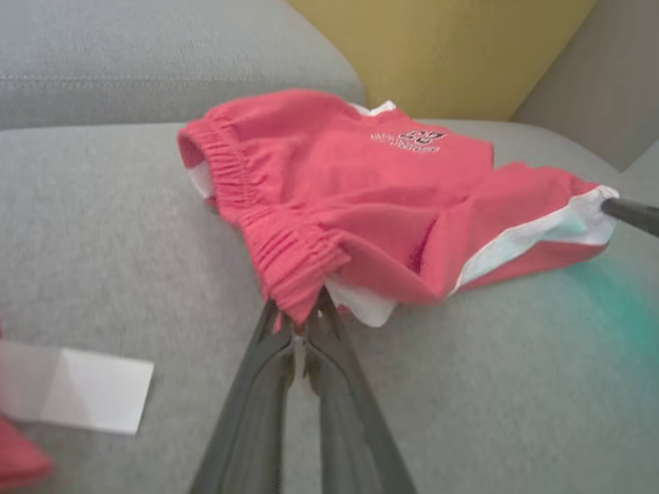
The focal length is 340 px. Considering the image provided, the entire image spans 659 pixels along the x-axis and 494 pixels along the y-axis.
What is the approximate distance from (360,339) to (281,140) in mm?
123

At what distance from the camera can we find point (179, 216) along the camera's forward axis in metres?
0.18

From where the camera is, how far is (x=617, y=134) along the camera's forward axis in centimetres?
62.1

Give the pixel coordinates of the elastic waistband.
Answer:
(270, 238)

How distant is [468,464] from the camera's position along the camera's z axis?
0.471 ft

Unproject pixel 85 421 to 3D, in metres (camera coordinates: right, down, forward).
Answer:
(-0.084, 0.060, 0.106)

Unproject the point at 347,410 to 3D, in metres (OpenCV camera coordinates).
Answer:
(0.004, 0.032, 0.065)

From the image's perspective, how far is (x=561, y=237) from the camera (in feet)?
0.82

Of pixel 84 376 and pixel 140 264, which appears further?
pixel 140 264

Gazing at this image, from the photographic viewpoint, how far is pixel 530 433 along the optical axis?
163 millimetres

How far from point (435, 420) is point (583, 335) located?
0.13 metres

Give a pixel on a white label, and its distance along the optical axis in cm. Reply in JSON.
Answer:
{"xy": [59, 388], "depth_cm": 10.7}

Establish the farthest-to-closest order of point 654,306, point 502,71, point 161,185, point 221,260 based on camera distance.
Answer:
point 502,71 > point 654,306 > point 161,185 > point 221,260

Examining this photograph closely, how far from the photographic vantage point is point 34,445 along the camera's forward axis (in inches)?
3.76

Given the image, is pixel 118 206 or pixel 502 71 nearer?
pixel 118 206

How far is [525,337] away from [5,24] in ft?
1.75

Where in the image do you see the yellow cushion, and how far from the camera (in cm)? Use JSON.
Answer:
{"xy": [444, 49], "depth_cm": 52.1}

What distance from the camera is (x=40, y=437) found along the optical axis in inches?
3.91

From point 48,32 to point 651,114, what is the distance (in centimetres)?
84.8

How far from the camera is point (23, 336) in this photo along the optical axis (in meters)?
0.12
